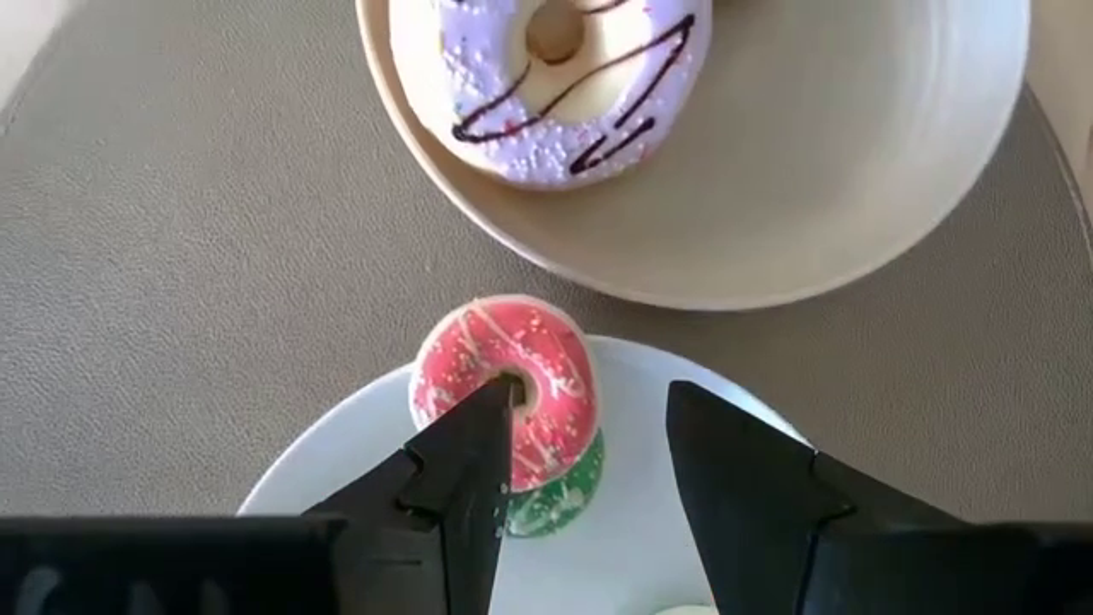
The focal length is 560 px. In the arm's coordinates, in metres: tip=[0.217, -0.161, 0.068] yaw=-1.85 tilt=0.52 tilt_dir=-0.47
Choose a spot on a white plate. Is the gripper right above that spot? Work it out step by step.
White plate: at (325, 479)
Spot straight below the gripper: (579, 408)
Gap right in the picture ≈ -0.068 m
Gap up in the picture ≈ -0.020 m
Picture right, in the arm's axes = (cos(yaw), sin(yaw)) = (cos(-1.85), sin(-1.85)) = (-0.276, -0.961)
Picture up, in the arm's axes = (-sin(yaw), cos(yaw)) = (0.961, -0.276)
Move = gap right · picture right + gap up · picture up = -0.068 · (-0.276, -0.961) + (-0.020) · (0.961, -0.276) = (0.000, 0.071) m
Goal = tip + move = (0.217, -0.161) + (0.000, 0.071) = (0.217, -0.090) m
Length of the move = √(0.000² + 0.071²) = 0.071 m
Lined up (within 0.02 m)? 0.071 ≥ 0.02, so no
